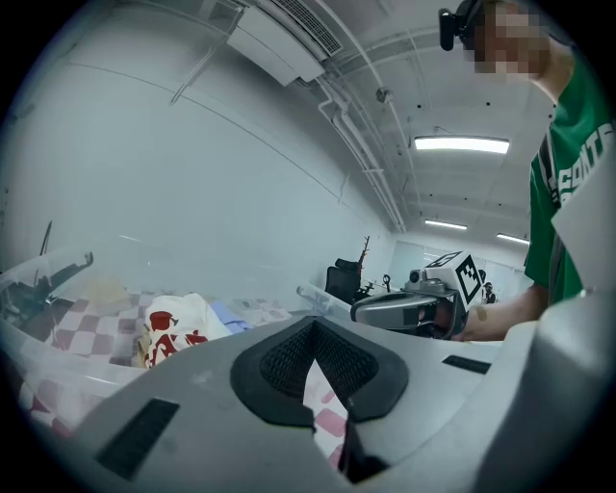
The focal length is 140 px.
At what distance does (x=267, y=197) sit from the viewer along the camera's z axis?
158.7 centimetres

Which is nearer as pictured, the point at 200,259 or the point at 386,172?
the point at 200,259

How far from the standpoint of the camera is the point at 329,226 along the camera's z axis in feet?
8.119

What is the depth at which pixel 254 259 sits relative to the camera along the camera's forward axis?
1.632 metres

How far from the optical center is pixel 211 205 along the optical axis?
3.907 feet

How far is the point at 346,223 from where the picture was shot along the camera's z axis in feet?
9.321

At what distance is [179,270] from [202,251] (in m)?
0.283

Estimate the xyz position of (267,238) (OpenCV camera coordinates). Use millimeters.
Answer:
(-512, -93, 1694)

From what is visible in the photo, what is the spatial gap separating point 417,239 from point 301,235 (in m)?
4.455

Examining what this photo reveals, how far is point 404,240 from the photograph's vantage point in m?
4.682

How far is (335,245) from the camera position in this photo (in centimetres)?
270.7

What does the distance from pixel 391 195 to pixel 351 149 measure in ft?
4.889

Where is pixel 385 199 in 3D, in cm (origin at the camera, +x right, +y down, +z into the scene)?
(171.9, -105.8, 302.9)

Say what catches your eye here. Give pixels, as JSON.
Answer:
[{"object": "white garment", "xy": [177, 327]}]

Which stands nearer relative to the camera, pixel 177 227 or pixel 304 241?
pixel 177 227

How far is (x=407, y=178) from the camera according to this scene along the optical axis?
3.250m

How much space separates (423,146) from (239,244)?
2539 millimetres
